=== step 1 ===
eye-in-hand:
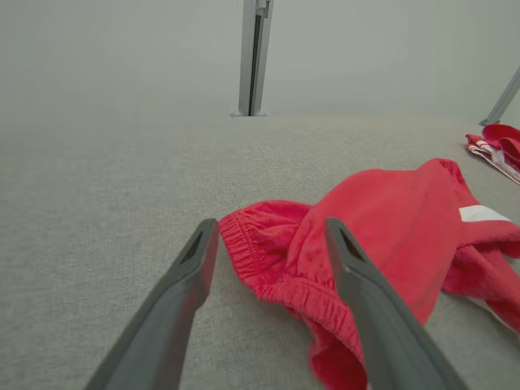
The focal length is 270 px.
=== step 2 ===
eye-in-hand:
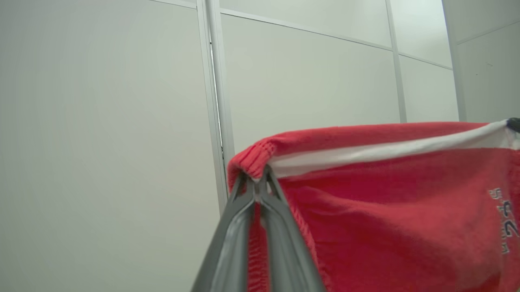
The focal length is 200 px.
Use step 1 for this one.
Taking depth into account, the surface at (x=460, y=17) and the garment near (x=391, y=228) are 948 millimetres apart.
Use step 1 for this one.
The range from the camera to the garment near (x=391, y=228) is 180 millimetres.
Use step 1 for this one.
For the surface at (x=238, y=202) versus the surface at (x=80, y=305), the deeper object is the surface at (x=238, y=202).
